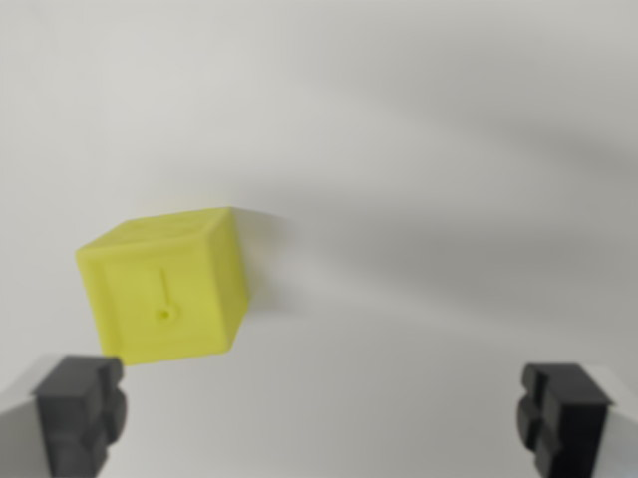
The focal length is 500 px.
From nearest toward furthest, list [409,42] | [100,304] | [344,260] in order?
1. [100,304]
2. [409,42]
3. [344,260]

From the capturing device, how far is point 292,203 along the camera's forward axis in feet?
0.820

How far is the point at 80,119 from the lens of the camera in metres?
0.237

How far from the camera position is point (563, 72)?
236 mm

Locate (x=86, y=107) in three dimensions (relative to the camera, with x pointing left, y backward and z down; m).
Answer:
(0.111, -0.236, -0.062)

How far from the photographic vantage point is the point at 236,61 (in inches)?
9.12

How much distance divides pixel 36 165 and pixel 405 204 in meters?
0.178

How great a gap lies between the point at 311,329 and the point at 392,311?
0.144ft

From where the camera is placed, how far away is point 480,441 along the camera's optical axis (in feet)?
0.948

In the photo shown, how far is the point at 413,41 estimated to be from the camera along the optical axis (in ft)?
0.758

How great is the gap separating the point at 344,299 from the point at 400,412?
7.5 centimetres

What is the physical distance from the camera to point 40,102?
234mm

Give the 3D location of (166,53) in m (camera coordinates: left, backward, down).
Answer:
(0.072, -0.230, -0.085)

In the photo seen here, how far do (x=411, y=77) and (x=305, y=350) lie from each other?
0.149m

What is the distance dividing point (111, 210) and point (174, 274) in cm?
6.6

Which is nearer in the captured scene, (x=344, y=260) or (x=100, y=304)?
(x=100, y=304)

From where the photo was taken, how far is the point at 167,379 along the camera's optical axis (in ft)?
0.899

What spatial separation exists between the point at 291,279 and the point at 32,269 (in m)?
0.130

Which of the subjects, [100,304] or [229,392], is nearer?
[100,304]

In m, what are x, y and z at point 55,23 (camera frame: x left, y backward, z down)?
(0.120, -0.226, -0.097)

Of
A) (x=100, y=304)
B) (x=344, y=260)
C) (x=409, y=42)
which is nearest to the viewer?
(x=100, y=304)

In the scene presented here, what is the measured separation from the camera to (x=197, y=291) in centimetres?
20.8
